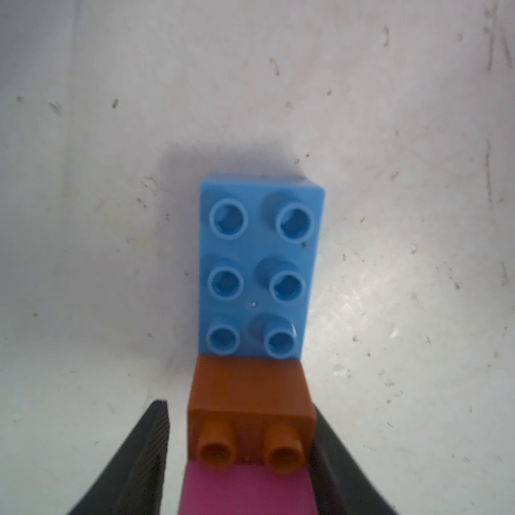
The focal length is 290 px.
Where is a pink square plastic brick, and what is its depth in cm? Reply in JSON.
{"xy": [245, 490], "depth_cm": 7.0}
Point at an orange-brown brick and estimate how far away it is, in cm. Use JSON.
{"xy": [249, 391], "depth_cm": 7.6}
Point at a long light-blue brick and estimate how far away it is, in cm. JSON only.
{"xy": [258, 267], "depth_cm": 7.8}
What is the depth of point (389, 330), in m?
0.106
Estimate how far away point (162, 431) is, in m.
0.086
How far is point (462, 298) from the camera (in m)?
0.101
